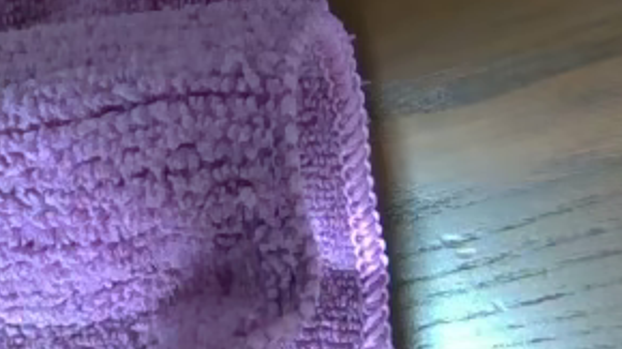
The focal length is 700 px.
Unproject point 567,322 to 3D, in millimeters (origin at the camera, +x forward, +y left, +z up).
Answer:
(135, -44, -26)

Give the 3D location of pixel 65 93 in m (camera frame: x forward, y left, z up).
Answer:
(0.101, 0.037, 0.012)

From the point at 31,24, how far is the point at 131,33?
0.098 feet

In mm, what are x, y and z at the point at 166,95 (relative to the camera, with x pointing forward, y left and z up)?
(98, 21, 11)

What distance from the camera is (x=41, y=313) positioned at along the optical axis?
0.117m

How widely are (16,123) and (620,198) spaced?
98mm

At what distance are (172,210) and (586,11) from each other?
6.9 cm

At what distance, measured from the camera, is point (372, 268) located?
0.130 meters

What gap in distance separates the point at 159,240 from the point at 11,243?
0.028 m

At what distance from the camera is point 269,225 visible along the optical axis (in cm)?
10.1

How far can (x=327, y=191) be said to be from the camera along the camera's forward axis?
0.124 m

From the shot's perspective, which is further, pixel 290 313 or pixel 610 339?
pixel 610 339

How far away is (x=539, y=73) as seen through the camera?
0.119 m

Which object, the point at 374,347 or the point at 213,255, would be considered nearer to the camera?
the point at 213,255

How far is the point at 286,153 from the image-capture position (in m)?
0.099

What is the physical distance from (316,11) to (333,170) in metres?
0.028

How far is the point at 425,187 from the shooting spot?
129mm

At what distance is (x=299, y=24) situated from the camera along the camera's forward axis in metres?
0.105

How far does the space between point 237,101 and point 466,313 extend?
0.066m

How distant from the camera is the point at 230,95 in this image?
97 mm
